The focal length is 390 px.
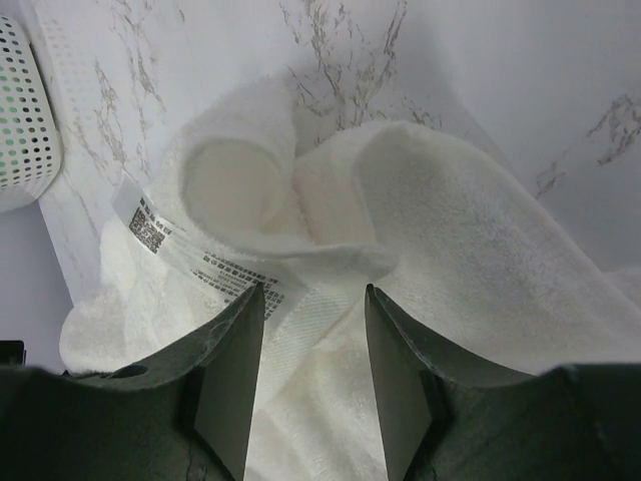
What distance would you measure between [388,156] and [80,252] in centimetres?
53.8

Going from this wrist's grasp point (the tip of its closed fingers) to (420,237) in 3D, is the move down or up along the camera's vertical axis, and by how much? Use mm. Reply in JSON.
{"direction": "up", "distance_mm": 22}

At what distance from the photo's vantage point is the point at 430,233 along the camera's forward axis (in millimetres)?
159

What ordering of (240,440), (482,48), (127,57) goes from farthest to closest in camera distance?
(127,57) > (482,48) > (240,440)

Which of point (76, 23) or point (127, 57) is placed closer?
point (127, 57)

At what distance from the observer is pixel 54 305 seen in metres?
0.704

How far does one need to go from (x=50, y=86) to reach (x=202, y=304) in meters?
0.447

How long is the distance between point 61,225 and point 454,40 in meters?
0.636

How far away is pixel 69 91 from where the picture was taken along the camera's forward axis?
41.6 centimetres

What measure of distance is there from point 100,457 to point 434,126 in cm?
14.0

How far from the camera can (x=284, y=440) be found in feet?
0.682

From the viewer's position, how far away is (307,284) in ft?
0.518

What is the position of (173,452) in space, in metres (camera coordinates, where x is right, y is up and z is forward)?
(-0.023, -0.034, 0.062)

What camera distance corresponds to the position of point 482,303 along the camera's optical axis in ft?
0.493

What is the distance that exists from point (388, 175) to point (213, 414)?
0.115 metres

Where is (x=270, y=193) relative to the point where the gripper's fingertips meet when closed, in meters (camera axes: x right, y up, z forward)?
(-0.018, 0.040, 0.011)

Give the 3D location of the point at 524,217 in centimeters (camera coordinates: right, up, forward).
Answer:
(7.0, 0.8, 13.2)

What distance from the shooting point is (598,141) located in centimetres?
11.3

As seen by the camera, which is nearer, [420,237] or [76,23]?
[420,237]

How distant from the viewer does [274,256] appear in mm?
150

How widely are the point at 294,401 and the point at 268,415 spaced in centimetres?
2.7

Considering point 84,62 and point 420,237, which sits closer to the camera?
point 420,237

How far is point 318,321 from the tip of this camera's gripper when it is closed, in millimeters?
21

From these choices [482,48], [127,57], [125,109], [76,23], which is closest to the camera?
[482,48]

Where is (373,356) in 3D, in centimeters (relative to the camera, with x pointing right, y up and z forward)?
(1.9, -3.9, 13.5)

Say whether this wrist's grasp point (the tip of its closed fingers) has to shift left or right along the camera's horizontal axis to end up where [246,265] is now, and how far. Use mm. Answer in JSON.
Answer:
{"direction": "left", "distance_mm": 26}

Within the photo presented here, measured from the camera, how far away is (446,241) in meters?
0.155
